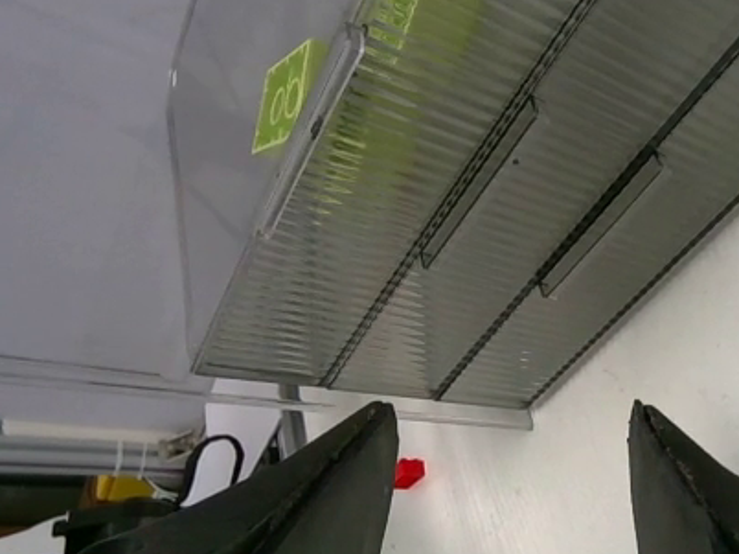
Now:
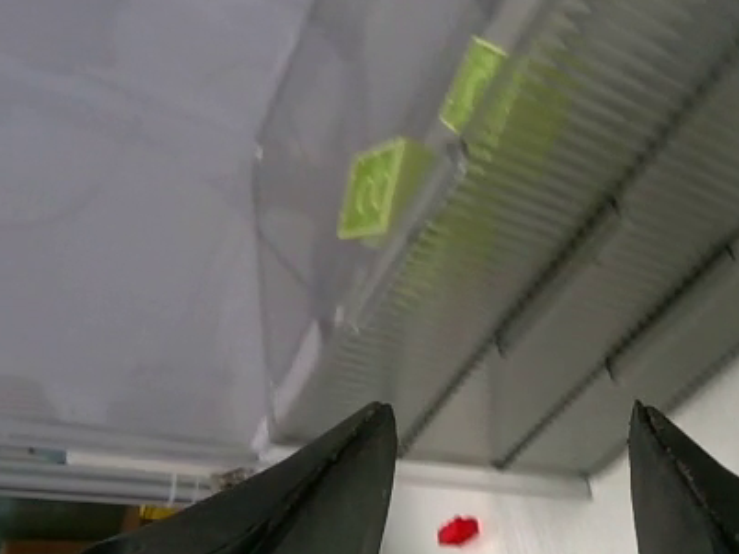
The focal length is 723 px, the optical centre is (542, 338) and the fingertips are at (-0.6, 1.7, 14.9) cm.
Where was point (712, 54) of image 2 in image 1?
out of view
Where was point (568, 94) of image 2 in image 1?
out of view
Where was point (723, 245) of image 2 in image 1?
[648, 148]
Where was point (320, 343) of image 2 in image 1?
[237, 263]
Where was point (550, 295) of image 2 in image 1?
[470, 200]
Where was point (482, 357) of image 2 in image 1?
[405, 273]
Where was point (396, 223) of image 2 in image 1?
[301, 121]
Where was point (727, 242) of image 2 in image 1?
[652, 144]
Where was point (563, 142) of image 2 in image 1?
[472, 27]
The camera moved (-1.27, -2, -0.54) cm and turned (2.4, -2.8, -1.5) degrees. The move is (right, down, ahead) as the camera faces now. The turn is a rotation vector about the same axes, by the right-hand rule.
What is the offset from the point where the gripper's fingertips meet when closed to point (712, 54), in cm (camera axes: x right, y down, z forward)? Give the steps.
Match in image 1: out of view, so can't triangulate
Depth by eye ≈ 18.2 cm
Right of the camera = (x − centre x) × depth / focal length = (712 − 542) × 18.2 / 723 = 4.3 cm
Down from the camera = (y − centre y) × depth / focal length = (54 − 338) × 18.2 / 723 = -7.1 cm
From the fingertips = (right, down, depth) − fingertips = (4.3, -7.1, 18.2) − (-0.6, 1.7, 14.9) = (4.9, -8.8, 3.3) cm
Would closing now pinch that exact spot? no
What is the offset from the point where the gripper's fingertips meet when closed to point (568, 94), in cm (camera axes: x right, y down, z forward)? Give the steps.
Match in image 1: out of view, so can't triangulate
Depth by eye ≈ 18.3 cm
Right of the camera = (x − centre x) × depth / focal length = (568 − 542) × 18.3 / 723 = 0.7 cm
Down from the camera = (y − centre y) × depth / focal length = (94 − 338) × 18.3 / 723 = -6.2 cm
From the fingertips = (right, down, depth) − fingertips = (0.7, -6.2, 18.3) − (-0.6, 1.7, 14.9) = (1.3, -7.9, 3.4) cm
Would closing now pinch that exact spot? no
